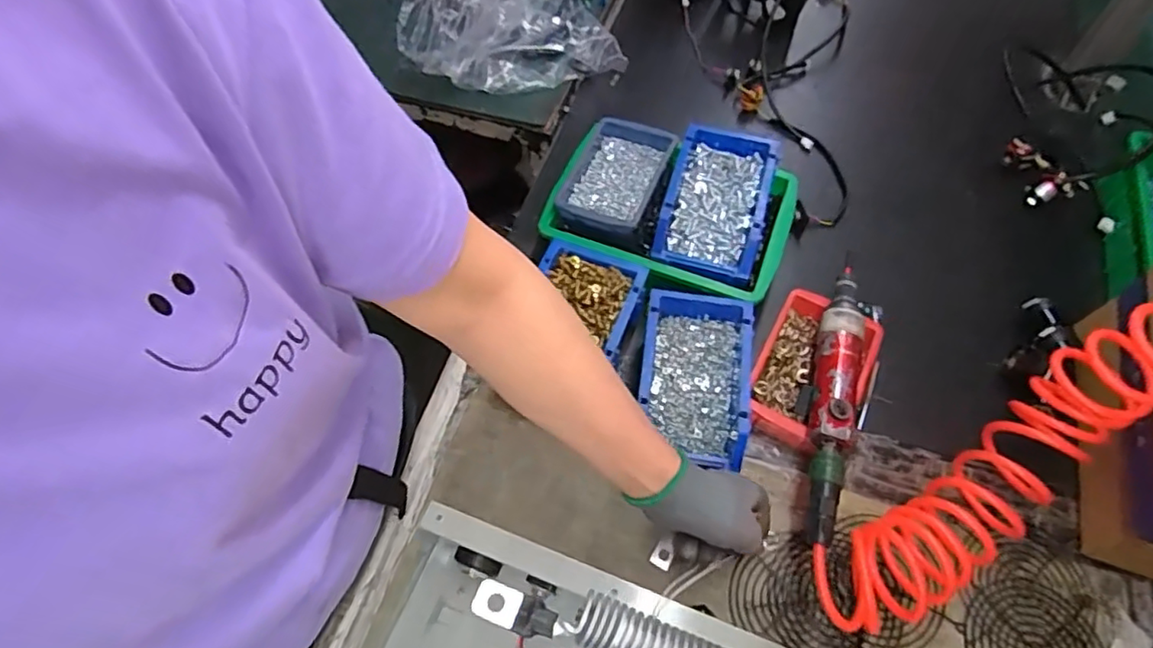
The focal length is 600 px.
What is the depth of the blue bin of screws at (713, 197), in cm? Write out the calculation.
Edges: (737, 133), (699, 273)
Physical size ≈ 15.1 cm
Size in the image = √((737 − 699)² + (273 − 133)²) = 145 px
Distance from the camera = focal length × physical size / size in the image = 600 × 15.1 / 145 = 62.5 cm
